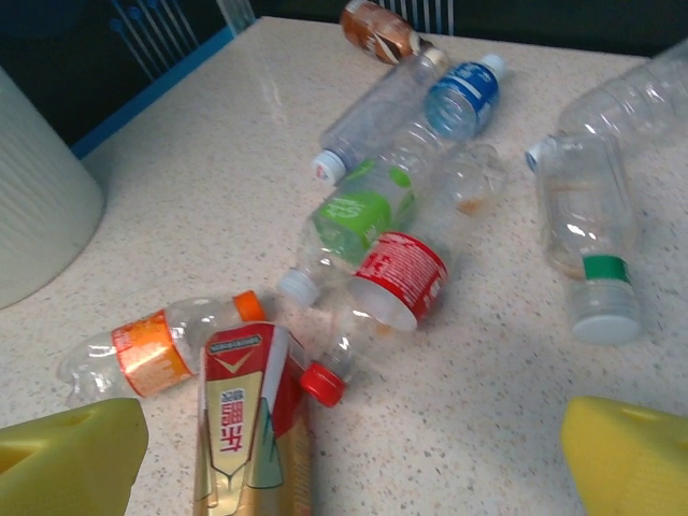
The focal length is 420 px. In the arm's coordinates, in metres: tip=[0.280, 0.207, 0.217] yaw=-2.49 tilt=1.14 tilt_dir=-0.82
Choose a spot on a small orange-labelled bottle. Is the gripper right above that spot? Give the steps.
Small orange-labelled bottle: at (151, 349)
Going straight down, the gripper lands: below the picture
Error right in the picture ≈ -0.187 m
Error up in the picture ≈ 0.115 m
Picture right, in the arm's axes = (cos(yaw), sin(yaw)) = (cos(-2.49), sin(-2.49)) = (-0.795, -0.606)
Picture up, in the arm's axes = (-sin(yaw), cos(yaw)) = (0.606, -0.795)
Move = error right × picture right + error up × picture up = -0.187 × (-0.795, -0.606) + 0.115 × (0.606, -0.795) = (0.218, 0.022) m
Target = tip + move = (0.280, 0.207) + (0.218, 0.022) = (0.498, 0.229) m
Distance to move = √(0.218² + 0.022²) = 0.219 m
Lined up (within 0.02 m)? 0.219 ≥ 0.02, so no
